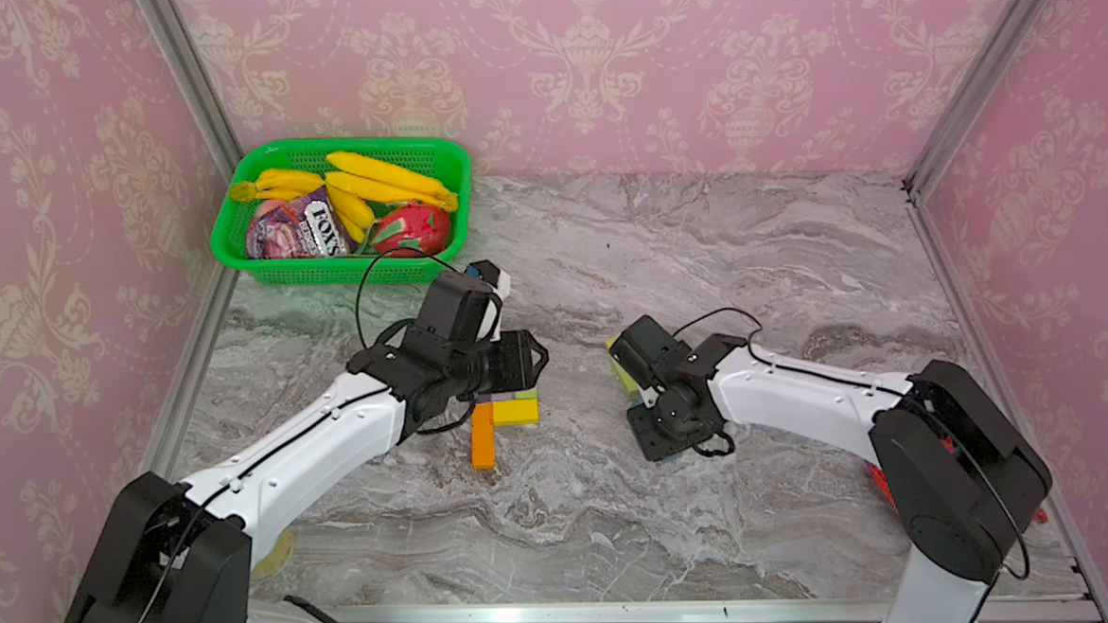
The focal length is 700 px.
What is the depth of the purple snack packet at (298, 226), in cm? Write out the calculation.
Edges: (250, 232), (345, 219)
Physical size ≈ 13.9 cm
Size in the image = √((345 − 250)² + (232 − 219)²) = 96 px
Depth = focal length × physical size ÷ size in the image = 700 × 13.9 ÷ 96 = 101.4 cm
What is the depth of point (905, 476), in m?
0.486
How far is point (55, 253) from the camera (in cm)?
79.4
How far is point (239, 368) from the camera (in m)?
1.006
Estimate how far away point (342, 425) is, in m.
0.546
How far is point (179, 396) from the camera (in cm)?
103.3
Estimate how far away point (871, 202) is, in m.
1.214
